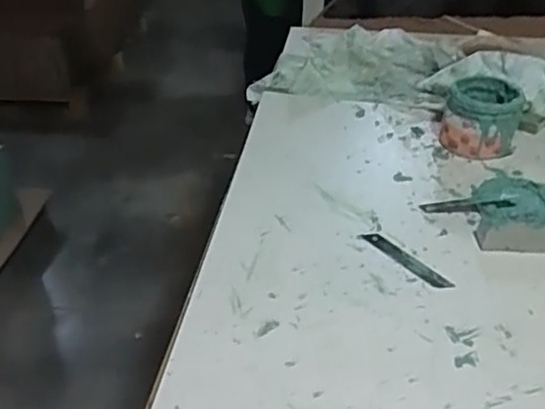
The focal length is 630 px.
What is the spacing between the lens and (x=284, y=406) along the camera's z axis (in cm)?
52.0

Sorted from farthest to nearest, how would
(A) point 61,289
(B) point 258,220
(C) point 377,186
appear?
(A) point 61,289, (C) point 377,186, (B) point 258,220

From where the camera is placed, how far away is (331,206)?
2.399ft

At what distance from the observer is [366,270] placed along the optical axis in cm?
65.5

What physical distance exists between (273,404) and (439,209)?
323mm

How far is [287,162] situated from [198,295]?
0.843ft

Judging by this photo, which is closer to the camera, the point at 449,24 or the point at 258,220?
the point at 258,220

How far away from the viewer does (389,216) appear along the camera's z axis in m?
0.72

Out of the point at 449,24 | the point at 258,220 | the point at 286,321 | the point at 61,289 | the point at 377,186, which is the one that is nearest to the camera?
the point at 286,321

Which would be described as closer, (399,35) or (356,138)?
(356,138)

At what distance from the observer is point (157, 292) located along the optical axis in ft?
5.93

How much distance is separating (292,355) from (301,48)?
0.67 metres

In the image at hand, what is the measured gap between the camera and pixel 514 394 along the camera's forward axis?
548 mm

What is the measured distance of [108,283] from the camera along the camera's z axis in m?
1.84

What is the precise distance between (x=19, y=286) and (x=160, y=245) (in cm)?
45.4

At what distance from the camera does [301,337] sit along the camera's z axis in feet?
1.91

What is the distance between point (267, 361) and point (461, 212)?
0.996ft

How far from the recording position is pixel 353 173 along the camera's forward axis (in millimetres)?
792

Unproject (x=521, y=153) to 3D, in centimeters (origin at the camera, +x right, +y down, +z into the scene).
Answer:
(30.3, -6.4, 82.8)

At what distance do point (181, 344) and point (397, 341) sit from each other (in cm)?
19.1

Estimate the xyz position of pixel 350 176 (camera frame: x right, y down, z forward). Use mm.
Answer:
(93, -35, 788)

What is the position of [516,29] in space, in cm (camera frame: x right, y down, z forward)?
(42.6, -31.1, 117.9)
